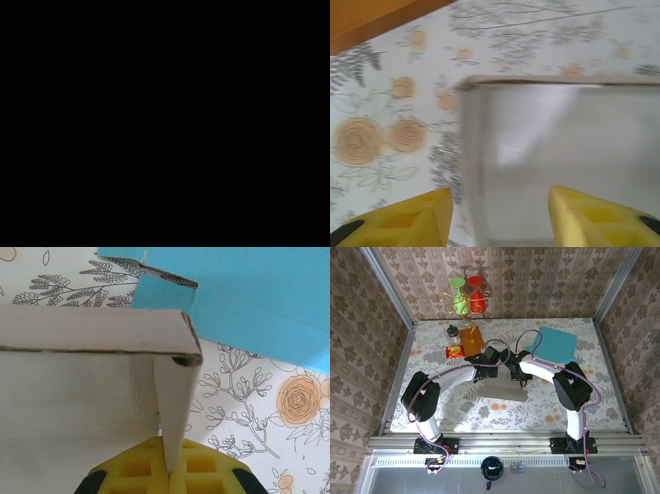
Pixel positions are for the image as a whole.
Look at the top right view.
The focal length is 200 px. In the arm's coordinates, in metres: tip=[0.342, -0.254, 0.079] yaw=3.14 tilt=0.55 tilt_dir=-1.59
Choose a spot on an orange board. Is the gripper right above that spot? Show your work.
Orange board: at (366, 20)
Where the gripper would land: (499, 174)
Gap right in the image ≈ -0.100 m
Gap up in the image ≈ 0.120 m
Image right, in the arm's axes = (cos(yaw), sin(yaw)) = (cos(3.14), sin(3.14)) = (-1.000, 0.002)
Image up, in the arm's axes = (-sin(yaw), cos(yaw)) = (-0.002, -1.000)
Move = gap right × image right + gap up × image up = -0.100 × (-1.000, 0.002) + 0.120 × (-0.002, -1.000) = (0.100, -0.120) m
Goal = tip + move = (0.342, -0.254) + (0.100, -0.120) = (0.442, -0.374) m
Distance to move = √(0.100² + (-0.120)²) = 0.156 m
Lined up (within 0.02 m)? 0.156 ≥ 0.02, so no
